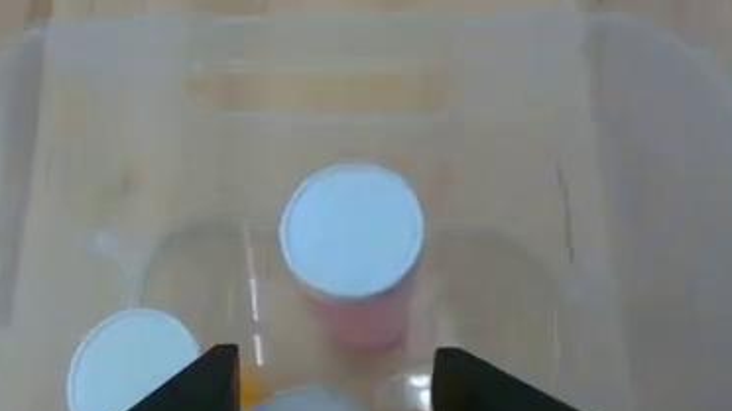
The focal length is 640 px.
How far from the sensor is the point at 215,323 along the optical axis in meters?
0.185

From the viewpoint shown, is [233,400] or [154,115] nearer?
[233,400]

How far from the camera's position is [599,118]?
0.669ft

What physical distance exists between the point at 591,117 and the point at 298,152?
0.292ft

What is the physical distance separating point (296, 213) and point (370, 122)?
8.3 centimetres

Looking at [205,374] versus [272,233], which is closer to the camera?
[205,374]

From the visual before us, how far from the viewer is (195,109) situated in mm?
210

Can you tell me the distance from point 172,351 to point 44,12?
16.8 cm

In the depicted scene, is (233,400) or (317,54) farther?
(317,54)

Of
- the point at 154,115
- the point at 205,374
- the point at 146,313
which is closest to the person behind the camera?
the point at 205,374

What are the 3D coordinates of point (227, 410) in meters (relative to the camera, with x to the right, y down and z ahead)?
(-0.019, 0.028, 0.085)

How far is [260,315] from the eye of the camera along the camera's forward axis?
0.608ft

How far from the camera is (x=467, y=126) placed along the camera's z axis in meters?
0.205

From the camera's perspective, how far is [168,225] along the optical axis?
0.644ft

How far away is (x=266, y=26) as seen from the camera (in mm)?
220

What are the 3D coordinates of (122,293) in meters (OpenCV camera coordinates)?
(-0.076, 0.027, 0.189)

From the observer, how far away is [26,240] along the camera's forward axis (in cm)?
19.7

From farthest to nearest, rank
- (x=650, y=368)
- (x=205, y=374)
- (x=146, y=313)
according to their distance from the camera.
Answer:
(x=650, y=368) → (x=146, y=313) → (x=205, y=374)

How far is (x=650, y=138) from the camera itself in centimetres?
20.1

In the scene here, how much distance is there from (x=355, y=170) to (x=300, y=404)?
0.047 meters

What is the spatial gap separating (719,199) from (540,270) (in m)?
0.054

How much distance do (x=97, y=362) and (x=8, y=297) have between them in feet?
0.308

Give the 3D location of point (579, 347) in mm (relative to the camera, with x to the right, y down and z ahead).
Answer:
(57, 39, 180)
